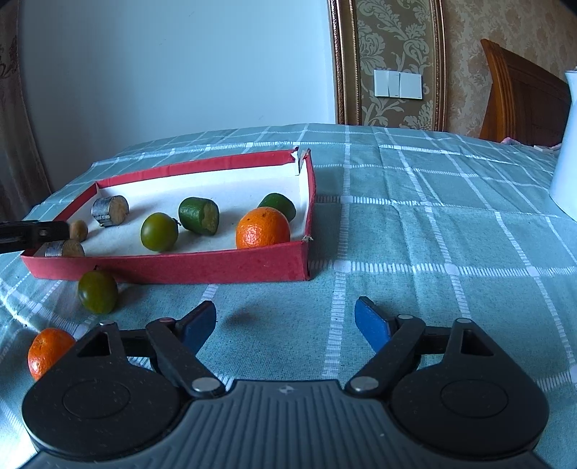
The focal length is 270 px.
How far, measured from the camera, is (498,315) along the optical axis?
0.134 m

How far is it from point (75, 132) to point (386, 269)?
1118 mm

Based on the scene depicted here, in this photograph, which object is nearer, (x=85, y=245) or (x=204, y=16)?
(x=85, y=245)

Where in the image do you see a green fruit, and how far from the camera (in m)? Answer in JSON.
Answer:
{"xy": [98, 291], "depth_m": 0.155}

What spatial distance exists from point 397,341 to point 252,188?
0.258 m

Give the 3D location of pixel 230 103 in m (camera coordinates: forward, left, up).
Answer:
(0.767, 0.174, 0.437)

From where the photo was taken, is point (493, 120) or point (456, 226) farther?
point (493, 120)

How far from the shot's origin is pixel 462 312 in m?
0.143

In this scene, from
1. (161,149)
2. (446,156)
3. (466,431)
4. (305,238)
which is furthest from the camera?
(161,149)

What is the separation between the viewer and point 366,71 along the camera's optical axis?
0.661m

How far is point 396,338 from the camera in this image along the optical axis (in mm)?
76

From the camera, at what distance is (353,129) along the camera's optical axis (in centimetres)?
52.4

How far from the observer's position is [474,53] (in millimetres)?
631

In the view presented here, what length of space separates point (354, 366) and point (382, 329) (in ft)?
0.146

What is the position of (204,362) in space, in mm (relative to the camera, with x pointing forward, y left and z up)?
(136, 46, -68)

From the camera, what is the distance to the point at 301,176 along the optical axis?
0.987 feet

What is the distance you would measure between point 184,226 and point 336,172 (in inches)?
7.89

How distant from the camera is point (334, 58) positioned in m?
0.632
